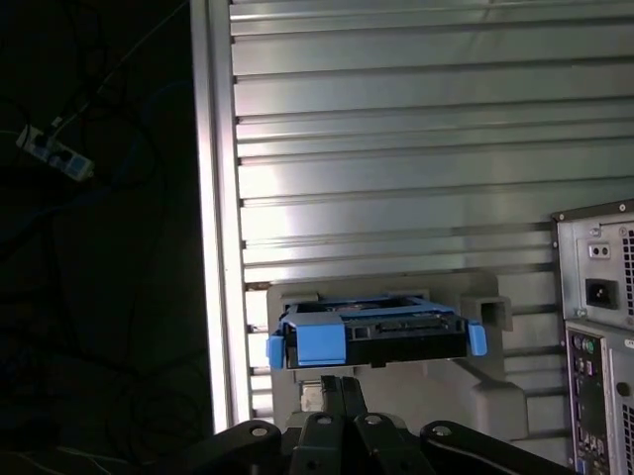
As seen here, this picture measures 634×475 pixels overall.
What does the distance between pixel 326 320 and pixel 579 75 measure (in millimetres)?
365

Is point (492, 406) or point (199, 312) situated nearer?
point (492, 406)

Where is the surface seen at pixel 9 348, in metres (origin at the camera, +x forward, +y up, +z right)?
(1.160, -0.319, -0.922)

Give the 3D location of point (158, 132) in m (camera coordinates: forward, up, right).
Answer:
(1.201, 0.341, -0.490)

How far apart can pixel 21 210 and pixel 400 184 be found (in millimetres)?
1260

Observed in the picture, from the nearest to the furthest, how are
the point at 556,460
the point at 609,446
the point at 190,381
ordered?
the point at 609,446 → the point at 556,460 → the point at 190,381

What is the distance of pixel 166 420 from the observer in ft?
3.869

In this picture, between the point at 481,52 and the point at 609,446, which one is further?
the point at 481,52

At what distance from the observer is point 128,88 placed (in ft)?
3.948

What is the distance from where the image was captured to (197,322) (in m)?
1.183

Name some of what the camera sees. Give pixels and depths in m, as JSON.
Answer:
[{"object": "flat silver hard drive", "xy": [381, 333], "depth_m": 0.217}, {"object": "pale-grey moulded holder", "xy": [490, 396], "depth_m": 0.226}]

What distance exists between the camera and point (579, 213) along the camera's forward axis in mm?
337

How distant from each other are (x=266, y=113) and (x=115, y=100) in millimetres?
1054

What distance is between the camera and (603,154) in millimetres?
381

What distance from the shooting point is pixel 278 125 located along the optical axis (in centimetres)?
37.5

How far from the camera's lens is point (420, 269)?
1.226ft

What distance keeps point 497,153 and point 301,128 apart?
0.631 ft

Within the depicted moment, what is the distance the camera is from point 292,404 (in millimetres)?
356
